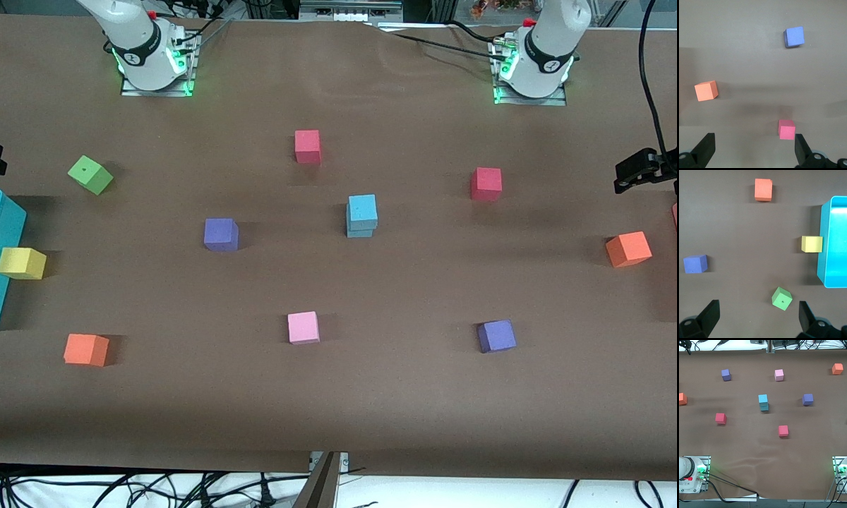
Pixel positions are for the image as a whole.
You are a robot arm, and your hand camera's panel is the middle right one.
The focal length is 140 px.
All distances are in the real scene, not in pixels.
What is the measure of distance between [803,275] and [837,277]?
143 mm

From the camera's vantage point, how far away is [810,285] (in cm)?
59.0

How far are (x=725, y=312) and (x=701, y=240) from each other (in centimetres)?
33.8

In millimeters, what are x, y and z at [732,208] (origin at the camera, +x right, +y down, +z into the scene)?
(-121, -179, 541)

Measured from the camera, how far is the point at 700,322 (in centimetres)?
11.4

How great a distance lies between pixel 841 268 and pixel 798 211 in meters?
0.310

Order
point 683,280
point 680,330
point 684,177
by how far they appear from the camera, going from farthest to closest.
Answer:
point 683,280 > point 684,177 > point 680,330

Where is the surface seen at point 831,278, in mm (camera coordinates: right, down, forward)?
(287, 104, 556)

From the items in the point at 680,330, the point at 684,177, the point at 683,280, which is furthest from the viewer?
the point at 683,280

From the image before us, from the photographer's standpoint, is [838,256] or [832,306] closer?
[838,256]

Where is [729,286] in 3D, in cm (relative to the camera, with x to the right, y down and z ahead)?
(-14.6, 14.3, 59.9)

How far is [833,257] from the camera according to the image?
1.860 ft

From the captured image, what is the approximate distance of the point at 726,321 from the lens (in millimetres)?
629

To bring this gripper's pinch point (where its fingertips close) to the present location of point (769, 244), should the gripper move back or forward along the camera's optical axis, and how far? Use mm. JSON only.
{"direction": "forward", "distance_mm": 399}

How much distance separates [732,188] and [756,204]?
10.9 cm

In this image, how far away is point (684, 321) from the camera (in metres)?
0.108

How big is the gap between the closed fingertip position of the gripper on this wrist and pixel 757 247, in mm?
412

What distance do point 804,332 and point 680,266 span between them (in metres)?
0.627

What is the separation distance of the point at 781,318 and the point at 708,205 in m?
0.582

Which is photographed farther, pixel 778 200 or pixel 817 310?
pixel 817 310

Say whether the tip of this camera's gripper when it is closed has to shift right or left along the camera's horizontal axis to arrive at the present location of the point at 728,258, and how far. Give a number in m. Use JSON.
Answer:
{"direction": "left", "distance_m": 0.140}

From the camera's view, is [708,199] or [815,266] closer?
[708,199]

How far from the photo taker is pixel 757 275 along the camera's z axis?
0.587m

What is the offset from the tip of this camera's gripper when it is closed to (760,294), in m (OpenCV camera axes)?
(-0.010, 0.118, 0.438)

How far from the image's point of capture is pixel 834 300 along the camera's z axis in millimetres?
600

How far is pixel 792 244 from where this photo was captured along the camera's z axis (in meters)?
0.560

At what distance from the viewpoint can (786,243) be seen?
56.0cm
